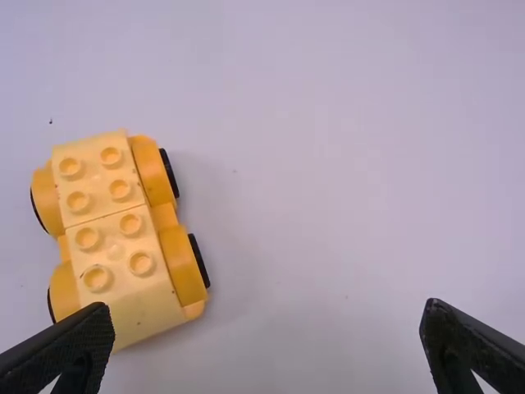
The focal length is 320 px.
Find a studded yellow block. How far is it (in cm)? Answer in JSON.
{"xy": [128, 258], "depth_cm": 12.0}
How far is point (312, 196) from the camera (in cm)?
18.6
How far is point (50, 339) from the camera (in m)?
0.070
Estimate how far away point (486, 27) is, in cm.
27.2
